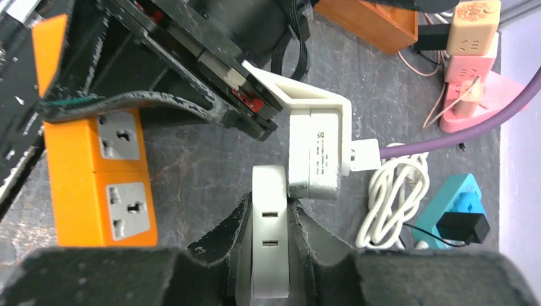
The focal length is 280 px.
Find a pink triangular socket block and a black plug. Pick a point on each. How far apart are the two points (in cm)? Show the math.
Pink triangular socket block: at (502, 88), depth: about 43.9 cm
Black plug: at (462, 226), depth: about 35.3 cm
Difference across the image: about 23.4 cm
Depth difference = 43.9 - 35.3 = 8.6 cm
Total distance = sqrt(difference across the image^2 + depth difference^2) = sqrt(23.4^2 + 8.6^2) = 24.9 cm
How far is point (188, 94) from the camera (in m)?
0.126
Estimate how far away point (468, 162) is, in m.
0.504
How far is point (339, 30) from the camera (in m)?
0.372
